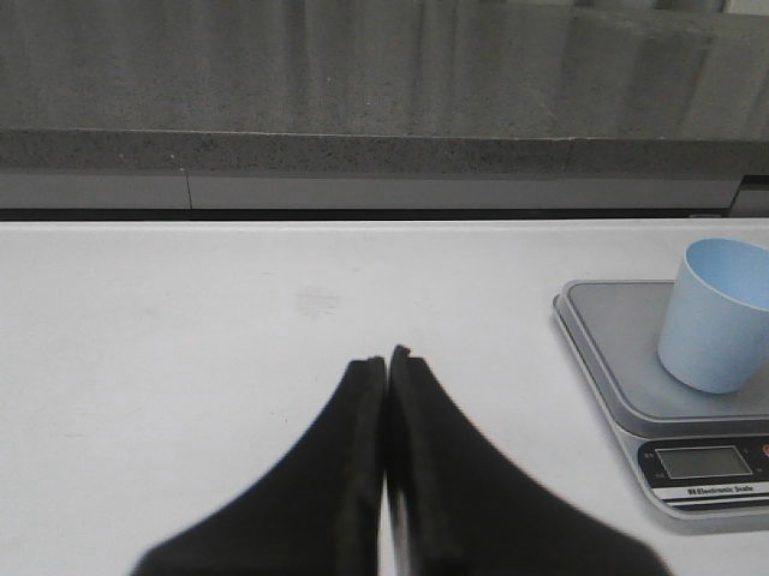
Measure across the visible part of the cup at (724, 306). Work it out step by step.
Real span ~ 10.0 cm
Edges: (703, 391), (740, 242)
Apparent span = sqrt((740 - 703)**2 + (391 - 242)**2) = 154 px
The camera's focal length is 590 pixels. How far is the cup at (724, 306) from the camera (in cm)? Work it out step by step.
Depth = focal length * real span / apparent span = 590 * 10.0 / 154 = 38.3 cm
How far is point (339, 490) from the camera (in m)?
0.069
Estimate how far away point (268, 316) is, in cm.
46.5
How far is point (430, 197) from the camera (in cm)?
58.9
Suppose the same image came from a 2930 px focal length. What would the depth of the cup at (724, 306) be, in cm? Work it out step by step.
Depth = focal length * real span / apparent span = 2930 * 10.0 / 154 = 190.3 cm
